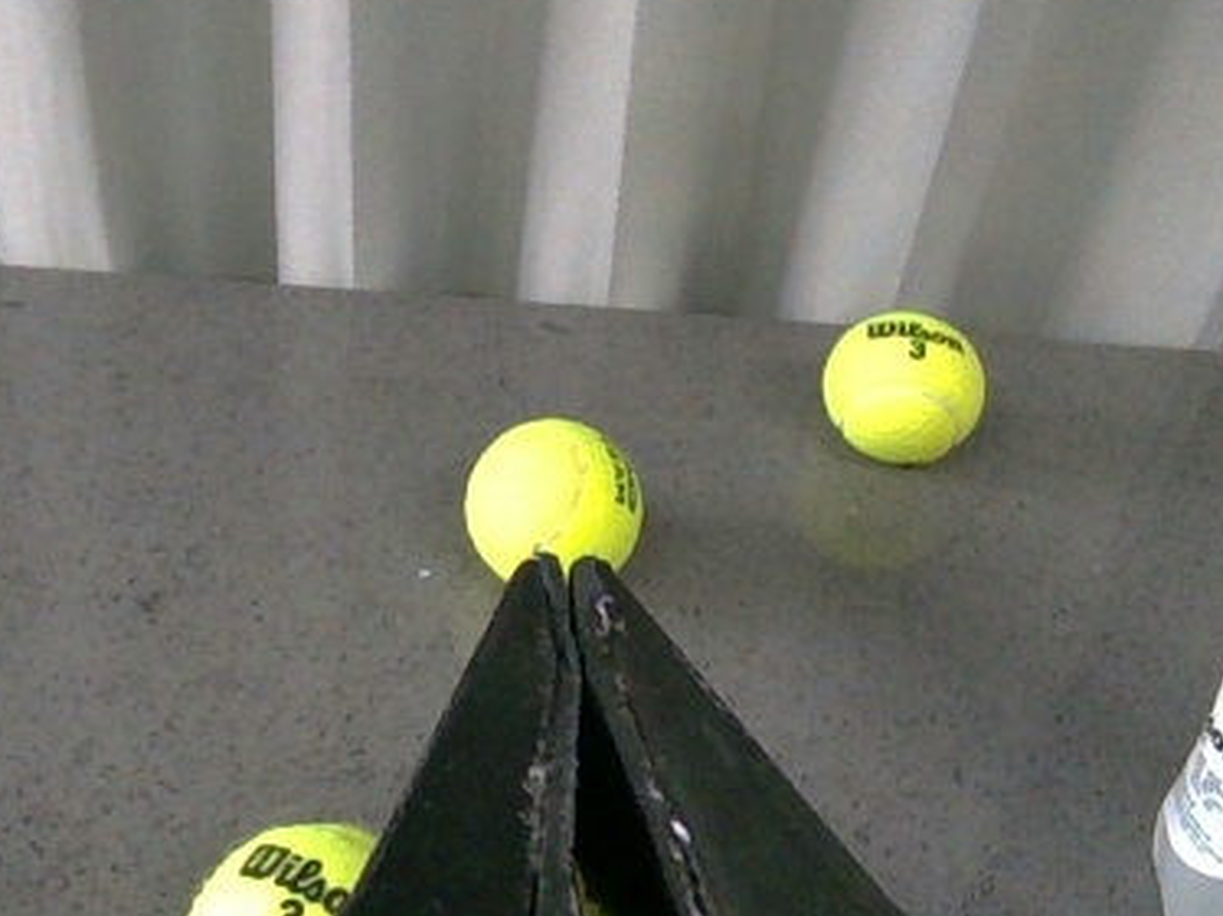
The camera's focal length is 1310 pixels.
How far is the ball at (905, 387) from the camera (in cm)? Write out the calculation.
True size ~ 6.6 cm
Opposite edges: (825, 387), (982, 387)
Size in pixels = 982 - 825 = 157 px
Depth = focal length * true size / size in pixels = 1310 * 6.6 / 157 = 55.1 cm
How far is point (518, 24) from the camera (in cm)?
63.6
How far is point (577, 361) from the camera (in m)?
0.66
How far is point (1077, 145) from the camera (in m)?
0.66
